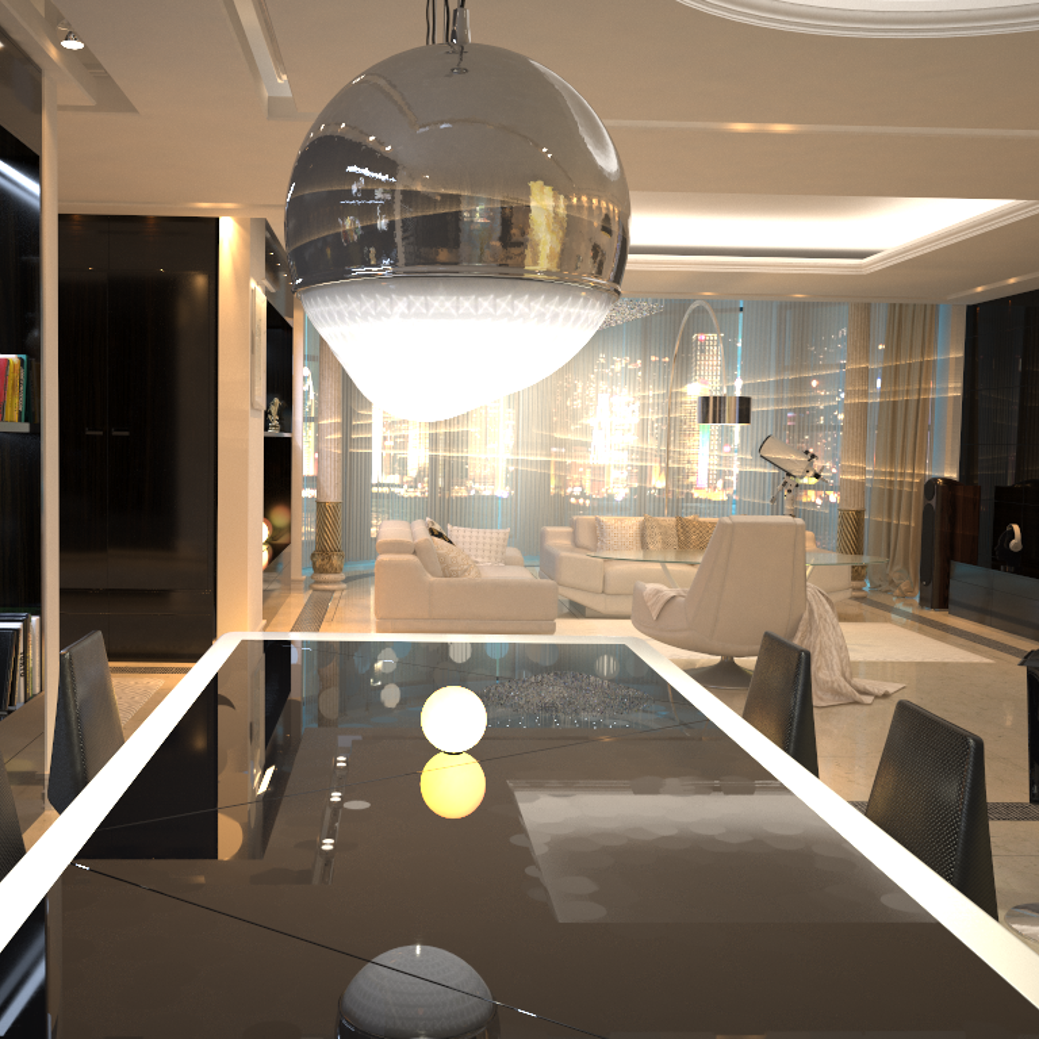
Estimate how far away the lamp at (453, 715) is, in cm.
230.3
